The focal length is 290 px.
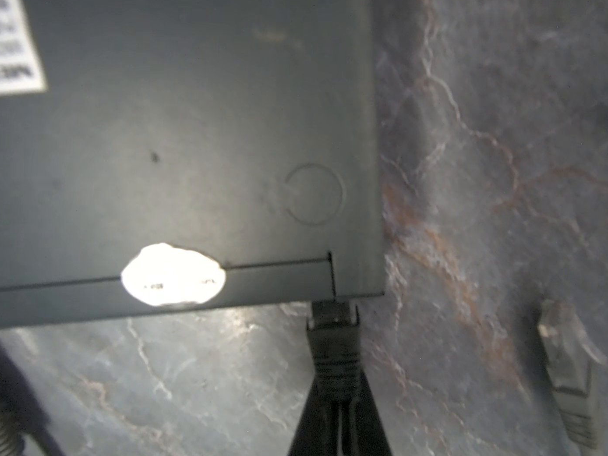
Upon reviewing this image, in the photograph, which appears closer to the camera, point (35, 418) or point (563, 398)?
point (563, 398)

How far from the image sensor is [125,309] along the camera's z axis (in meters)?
0.066

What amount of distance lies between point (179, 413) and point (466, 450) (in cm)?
10.1

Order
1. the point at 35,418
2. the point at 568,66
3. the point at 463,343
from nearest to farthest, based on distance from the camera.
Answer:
the point at 568,66, the point at 463,343, the point at 35,418

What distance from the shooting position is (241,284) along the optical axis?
0.063 metres

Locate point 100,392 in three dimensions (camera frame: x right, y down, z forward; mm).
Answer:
(-65, 50, 105)

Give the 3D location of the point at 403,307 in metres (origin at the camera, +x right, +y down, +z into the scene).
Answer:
(0.031, 0.022, 0.088)

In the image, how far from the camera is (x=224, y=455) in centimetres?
11.0

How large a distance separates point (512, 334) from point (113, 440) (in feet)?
0.452

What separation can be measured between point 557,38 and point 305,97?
64mm

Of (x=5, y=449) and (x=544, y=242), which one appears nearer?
(x=544, y=242)

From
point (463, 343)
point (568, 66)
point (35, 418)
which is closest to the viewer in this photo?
point (568, 66)

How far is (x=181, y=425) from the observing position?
10.7 cm

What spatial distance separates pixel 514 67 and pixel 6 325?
4.96 inches

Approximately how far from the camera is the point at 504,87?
67 millimetres

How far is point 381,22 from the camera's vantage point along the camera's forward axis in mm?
66

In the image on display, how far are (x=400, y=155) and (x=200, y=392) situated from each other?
9.4 centimetres

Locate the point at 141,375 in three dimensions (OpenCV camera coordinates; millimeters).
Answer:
(-51, 44, 102)

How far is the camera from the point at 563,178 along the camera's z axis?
7.2 cm

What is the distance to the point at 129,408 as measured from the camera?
0.107 m

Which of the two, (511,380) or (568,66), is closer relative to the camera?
(568,66)

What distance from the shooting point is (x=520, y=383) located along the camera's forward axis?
3.64 inches

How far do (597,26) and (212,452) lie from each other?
0.164 m
